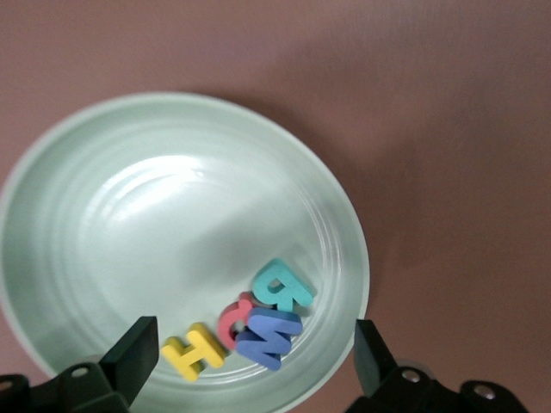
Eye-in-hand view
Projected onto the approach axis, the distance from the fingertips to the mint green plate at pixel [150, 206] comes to 3 cm.
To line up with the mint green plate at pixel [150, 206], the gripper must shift left.
